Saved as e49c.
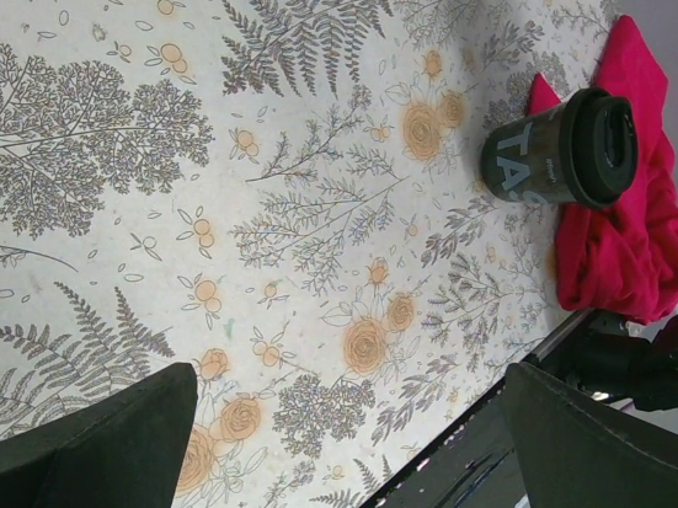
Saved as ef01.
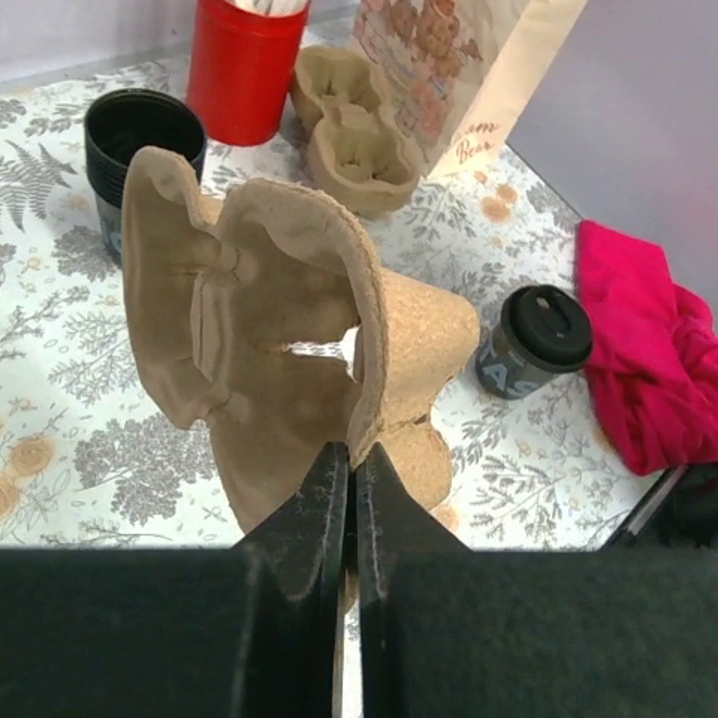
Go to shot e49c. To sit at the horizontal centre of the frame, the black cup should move left.
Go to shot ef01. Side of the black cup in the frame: right.
